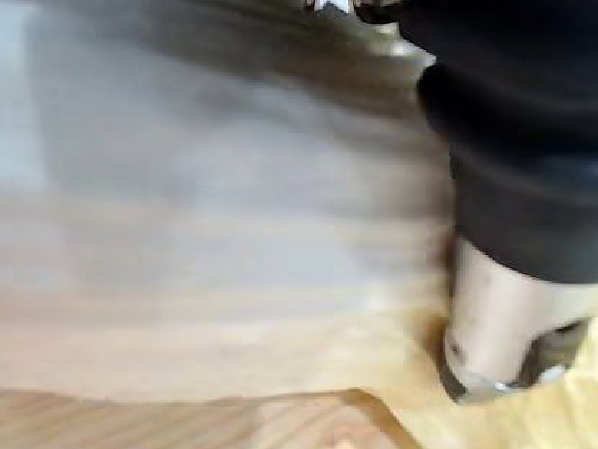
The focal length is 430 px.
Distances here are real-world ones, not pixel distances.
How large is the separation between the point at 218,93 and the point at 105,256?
0.03m

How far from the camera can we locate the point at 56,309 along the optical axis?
0.250ft

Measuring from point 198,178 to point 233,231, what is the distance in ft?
0.03

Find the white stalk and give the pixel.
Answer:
(134, 217)

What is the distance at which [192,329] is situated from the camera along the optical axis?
0.267ft

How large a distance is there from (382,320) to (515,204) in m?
0.04

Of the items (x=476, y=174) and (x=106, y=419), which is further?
(x=106, y=419)

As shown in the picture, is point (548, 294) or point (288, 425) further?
point (288, 425)

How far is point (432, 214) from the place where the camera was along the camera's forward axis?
0.270 feet

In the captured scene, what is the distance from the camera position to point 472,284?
77 millimetres

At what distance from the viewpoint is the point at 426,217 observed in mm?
82

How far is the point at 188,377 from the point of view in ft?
0.29

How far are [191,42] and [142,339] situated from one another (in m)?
0.05

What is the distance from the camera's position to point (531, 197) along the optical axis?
60 millimetres

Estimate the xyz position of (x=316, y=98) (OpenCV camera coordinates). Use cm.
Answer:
(0.3, -2.3, 8.0)

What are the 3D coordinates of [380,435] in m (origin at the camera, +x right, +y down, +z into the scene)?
(0.023, 0.058, 0.118)

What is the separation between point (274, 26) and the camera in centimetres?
8.4
